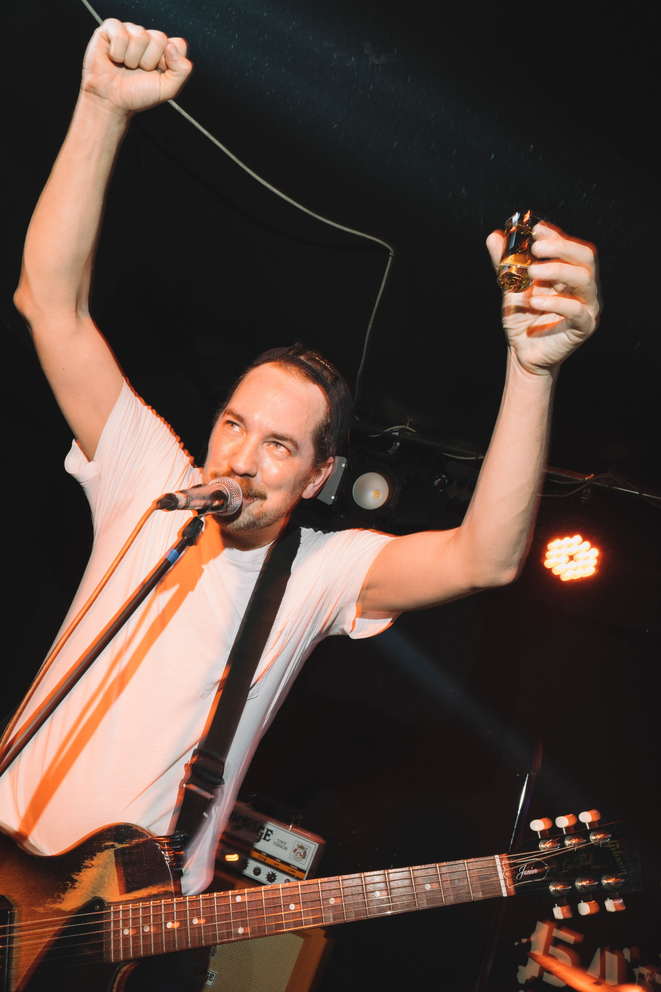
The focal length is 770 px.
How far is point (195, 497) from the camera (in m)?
0.920
